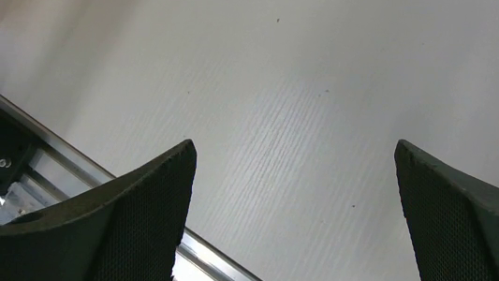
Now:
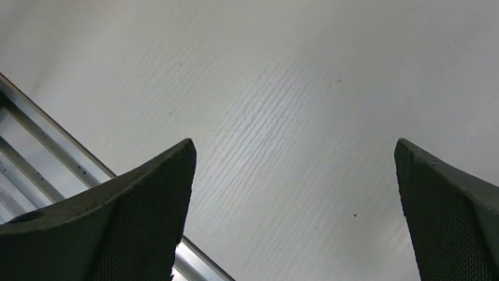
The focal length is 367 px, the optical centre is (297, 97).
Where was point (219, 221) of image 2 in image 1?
[236, 225]
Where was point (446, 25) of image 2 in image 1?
[412, 32]
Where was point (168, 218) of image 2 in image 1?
on the gripper
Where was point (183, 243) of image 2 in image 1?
[205, 246]
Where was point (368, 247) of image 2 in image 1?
[368, 233]
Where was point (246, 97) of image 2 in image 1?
[248, 115]
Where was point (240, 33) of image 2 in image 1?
[237, 59]
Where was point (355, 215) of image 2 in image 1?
[353, 206]
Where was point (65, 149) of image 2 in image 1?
[95, 178]
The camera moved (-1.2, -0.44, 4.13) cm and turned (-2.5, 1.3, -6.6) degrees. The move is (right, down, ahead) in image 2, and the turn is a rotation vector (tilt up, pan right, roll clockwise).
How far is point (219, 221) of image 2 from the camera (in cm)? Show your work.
Match in image 1: (236, 225)
Lens distortion: small
Corrected for the turn = (236, 225) rotated by (2.5, -1.3, 6.6) degrees = (215, 200)
Parallax in y = 200 - 221 = -21 px
Pixels from centre = 200 - 97 = 103 px
Depth = (focal length × move down - pixels from centre × move ahead) / parallax = (367 × (-0.44) - 103 × 4.13) / (-21) = (-161.48 - 425.39) / (-21) = -586.87 / (-21) = 27.9 cm
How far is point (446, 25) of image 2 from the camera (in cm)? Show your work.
Match in image 1: (412, 32)
Lens distortion: small
Corrected for the turn = (412, 32) rotated by (2.5, -1.3, 6.6) degrees = (411, 29)
Parallax in x = 411 - 446 = -35 px
Pixels from centre = 411 - 297 = 114 px
Depth = (focal length × move right - pixels from centre × move ahead) / parallax = (367 × (-1.2) - 114 × 4.13) / (-35) = (-440.4 - 470.82) / (-35) = -911.22 / (-35) = 26.0 cm
